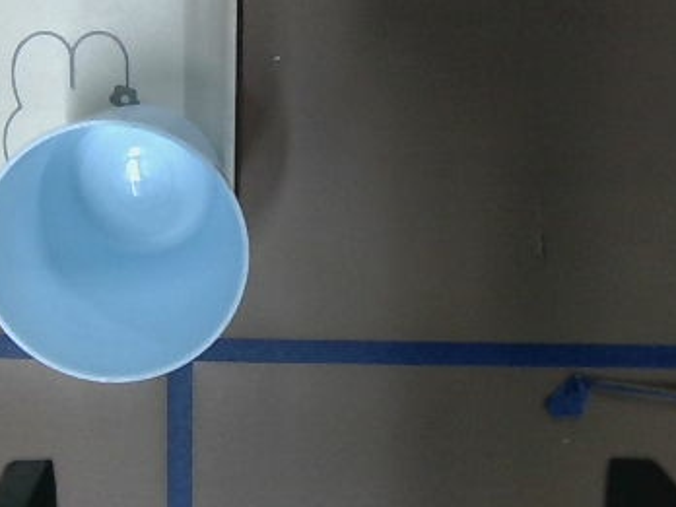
distance gripper fingertips→the IKEA cup seen at (111, 222), in cm? Reply in plain English. Answer: Looks like 19.1 cm.
